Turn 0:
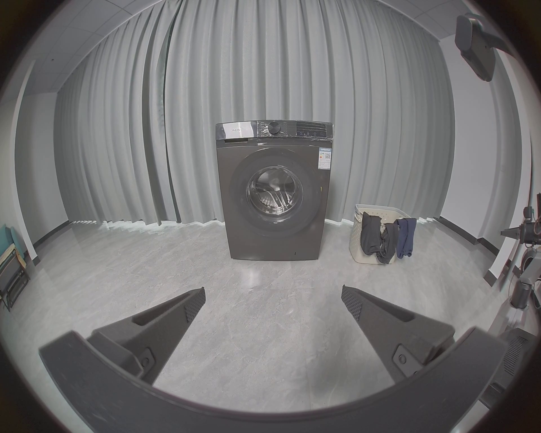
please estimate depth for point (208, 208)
about 145 centimetres
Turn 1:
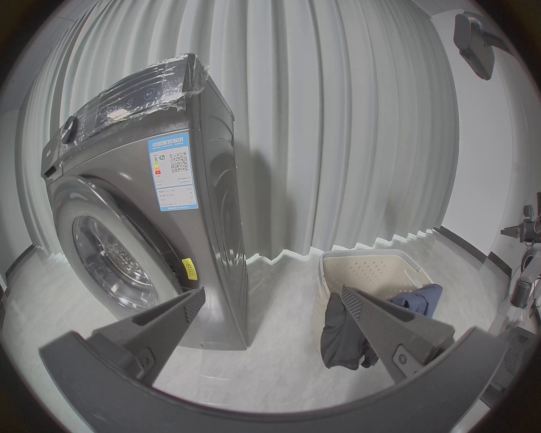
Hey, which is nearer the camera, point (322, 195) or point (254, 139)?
point (254, 139)
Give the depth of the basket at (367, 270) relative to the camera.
about 52 centimetres
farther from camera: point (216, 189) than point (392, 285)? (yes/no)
no
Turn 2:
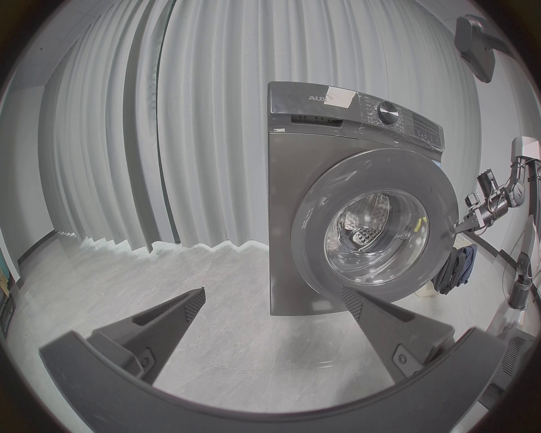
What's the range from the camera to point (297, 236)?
about 37 centimetres
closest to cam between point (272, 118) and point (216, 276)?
point (272, 118)
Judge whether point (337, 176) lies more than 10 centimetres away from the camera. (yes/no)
yes
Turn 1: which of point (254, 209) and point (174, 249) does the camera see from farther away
point (254, 209)
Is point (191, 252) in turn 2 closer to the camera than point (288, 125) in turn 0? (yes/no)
no
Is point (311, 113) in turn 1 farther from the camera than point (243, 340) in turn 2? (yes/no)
yes
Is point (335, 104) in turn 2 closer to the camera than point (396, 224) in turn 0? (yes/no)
yes
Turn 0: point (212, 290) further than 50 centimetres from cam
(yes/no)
yes
